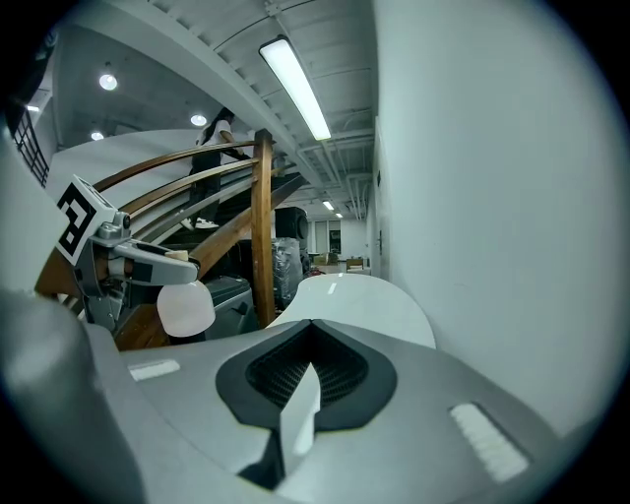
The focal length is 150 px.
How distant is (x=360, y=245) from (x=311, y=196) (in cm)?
199.6

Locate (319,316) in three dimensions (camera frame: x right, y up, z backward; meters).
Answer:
(0.023, -0.241, -0.512)

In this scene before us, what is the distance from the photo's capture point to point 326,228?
4.30 m

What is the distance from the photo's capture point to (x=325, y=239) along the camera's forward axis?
4286 mm

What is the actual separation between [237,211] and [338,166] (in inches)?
75.86

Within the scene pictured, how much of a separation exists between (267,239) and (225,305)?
73.6 cm

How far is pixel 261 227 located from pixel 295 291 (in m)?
1.06

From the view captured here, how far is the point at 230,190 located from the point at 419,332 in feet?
4.60

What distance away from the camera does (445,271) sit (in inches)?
13.05

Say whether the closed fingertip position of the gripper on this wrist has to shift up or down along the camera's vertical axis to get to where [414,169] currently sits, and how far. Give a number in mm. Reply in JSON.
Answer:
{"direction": "up", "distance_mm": 382}

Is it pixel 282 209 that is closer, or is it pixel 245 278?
pixel 245 278

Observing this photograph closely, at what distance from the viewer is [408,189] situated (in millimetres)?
625

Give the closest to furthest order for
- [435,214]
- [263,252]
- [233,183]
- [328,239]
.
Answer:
[435,214], [263,252], [233,183], [328,239]

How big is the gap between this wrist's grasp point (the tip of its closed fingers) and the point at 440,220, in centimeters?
47.6

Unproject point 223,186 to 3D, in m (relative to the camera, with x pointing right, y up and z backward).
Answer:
(-1.618, 1.148, -2.368)

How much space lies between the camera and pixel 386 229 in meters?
1.34

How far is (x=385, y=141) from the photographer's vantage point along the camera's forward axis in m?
0.94

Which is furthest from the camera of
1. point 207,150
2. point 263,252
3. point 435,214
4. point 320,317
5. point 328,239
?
point 328,239

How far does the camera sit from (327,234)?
4269 millimetres

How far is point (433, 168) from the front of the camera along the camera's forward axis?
0.35 metres

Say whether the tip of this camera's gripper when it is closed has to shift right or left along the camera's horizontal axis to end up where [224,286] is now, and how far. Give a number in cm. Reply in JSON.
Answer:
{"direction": "left", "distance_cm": 65.4}

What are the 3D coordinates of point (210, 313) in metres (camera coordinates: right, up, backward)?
(-0.128, -0.080, -0.157)

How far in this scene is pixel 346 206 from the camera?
148.36 inches

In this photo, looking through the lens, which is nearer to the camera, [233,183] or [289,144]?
[289,144]

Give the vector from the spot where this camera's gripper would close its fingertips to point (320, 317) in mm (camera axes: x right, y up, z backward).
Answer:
(33, -188, -397)

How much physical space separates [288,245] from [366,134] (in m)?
1.66

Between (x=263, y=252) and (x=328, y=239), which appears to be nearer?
(x=263, y=252)
